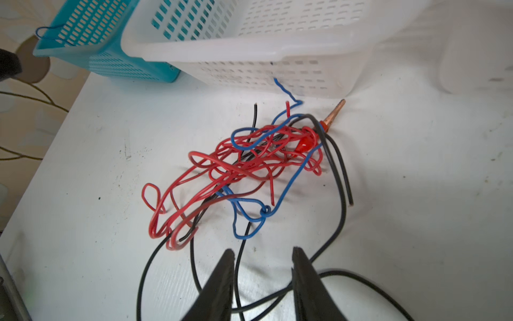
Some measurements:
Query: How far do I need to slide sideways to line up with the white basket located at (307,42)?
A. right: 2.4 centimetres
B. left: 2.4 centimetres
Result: A
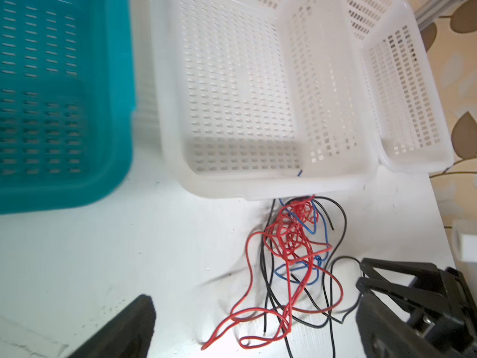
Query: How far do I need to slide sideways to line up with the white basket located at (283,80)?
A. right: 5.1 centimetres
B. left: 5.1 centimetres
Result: A
